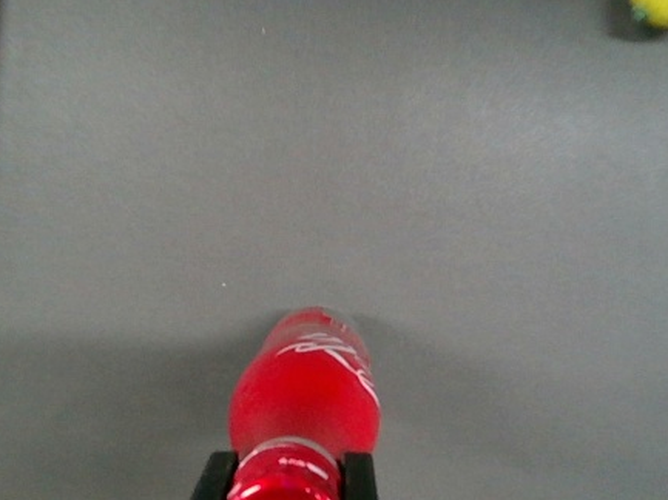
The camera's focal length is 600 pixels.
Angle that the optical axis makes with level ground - 88°
